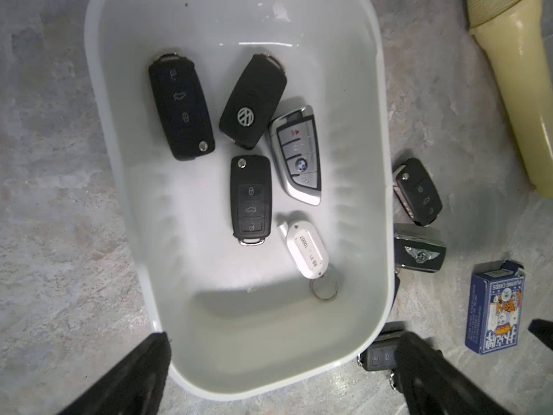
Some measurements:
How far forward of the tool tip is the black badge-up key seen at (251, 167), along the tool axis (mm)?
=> 116
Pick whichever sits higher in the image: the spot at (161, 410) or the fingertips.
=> the fingertips
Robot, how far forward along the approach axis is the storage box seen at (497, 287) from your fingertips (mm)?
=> 140
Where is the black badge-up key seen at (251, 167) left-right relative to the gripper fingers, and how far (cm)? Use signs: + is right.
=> -2.3
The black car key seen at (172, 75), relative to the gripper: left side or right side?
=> left
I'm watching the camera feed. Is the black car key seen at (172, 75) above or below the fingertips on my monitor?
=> above
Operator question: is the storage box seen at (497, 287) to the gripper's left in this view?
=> no
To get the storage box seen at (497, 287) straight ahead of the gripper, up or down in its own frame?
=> down
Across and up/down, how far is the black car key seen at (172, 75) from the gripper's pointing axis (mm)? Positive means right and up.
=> -75, 94
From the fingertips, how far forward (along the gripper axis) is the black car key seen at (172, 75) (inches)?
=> 4.8
